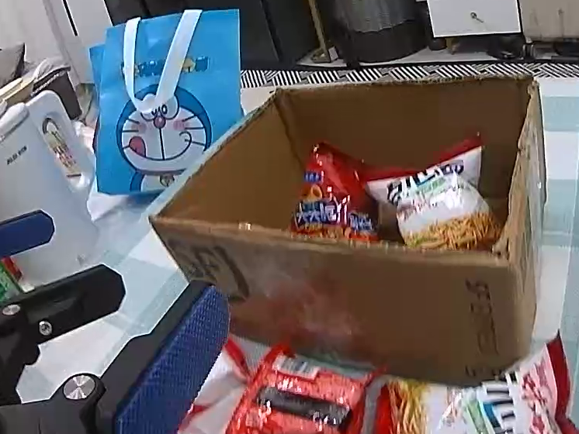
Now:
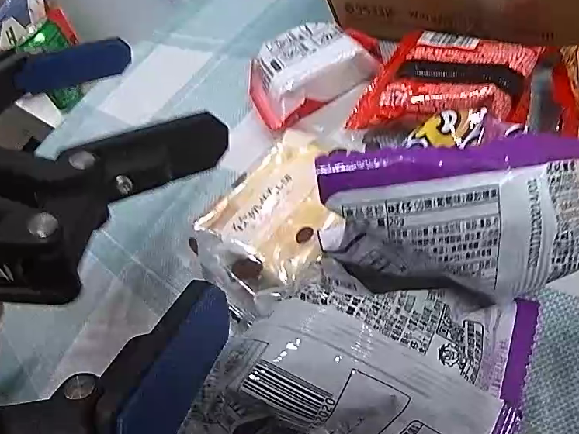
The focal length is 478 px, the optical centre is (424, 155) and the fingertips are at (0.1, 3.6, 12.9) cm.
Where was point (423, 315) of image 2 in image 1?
out of view
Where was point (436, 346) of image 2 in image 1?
out of view
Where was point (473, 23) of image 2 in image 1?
[320, 344]
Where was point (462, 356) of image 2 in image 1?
out of view
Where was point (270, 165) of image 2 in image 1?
out of view
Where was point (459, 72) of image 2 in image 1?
[301, 402]
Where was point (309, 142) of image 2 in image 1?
out of view
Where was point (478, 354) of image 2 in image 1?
out of view
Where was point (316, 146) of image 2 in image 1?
out of view
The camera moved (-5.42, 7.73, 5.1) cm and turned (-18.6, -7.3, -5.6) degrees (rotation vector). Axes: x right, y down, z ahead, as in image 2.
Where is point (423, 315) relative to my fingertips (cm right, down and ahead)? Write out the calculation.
In image 1: out of view, so can't triangulate
Depth: about 11.7 cm
Right of the camera: about 0.0 cm
Down from the camera: about 4.1 cm
From the fingertips = (right, down, depth) - fingertips = (0.0, 4.1, 11.7) - (0.1, 3.6, 12.9) = (-0.1, 0.5, -1.2) cm
Between the fingers? yes
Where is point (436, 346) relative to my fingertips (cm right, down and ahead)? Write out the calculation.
In image 1: out of view, so can't triangulate
Depth: about 11.1 cm
Right of the camera: about 0.3 cm
Down from the camera: about 4.7 cm
From the fingertips = (right, down, depth) - fingertips = (0.3, 4.7, 11.1) - (0.1, 3.6, 12.9) = (0.2, 1.1, -1.8) cm
Between the fingers? yes
